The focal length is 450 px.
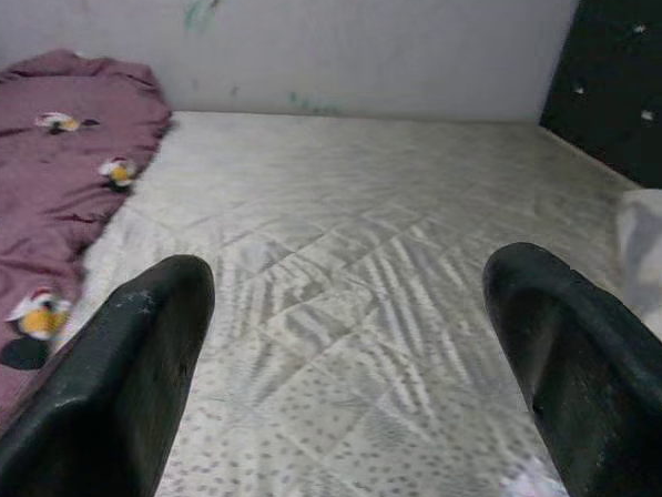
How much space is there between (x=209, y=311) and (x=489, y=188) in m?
1.047

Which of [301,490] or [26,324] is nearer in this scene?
[301,490]

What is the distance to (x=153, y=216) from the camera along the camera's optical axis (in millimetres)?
830

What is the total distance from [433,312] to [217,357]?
315 mm

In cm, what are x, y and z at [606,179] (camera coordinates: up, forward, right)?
(17.9, 117.1, 71.2)

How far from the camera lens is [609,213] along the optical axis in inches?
39.58

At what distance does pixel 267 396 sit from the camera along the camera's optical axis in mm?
521

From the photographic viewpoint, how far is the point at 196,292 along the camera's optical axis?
0.093m

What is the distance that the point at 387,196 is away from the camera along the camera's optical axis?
97.4cm

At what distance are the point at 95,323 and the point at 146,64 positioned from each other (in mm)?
1405

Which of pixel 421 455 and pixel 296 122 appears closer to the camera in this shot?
pixel 421 455

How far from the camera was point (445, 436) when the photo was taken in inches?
19.41

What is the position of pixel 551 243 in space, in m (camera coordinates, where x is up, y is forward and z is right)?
(0.009, 0.873, 0.426)

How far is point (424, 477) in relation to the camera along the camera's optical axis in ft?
1.482

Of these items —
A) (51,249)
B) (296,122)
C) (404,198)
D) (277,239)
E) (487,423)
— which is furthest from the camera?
(296,122)

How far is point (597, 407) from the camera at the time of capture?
0.217 feet

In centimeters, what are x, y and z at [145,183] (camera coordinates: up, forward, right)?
(13.5, 93.5, -38.8)

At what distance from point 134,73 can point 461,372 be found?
1155 mm

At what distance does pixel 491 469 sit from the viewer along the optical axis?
1.523 feet

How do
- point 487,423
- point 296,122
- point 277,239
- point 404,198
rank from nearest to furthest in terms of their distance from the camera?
point 487,423 < point 277,239 < point 404,198 < point 296,122

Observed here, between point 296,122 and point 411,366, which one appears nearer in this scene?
point 411,366

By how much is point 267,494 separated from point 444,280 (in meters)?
0.438

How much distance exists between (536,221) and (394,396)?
586 mm
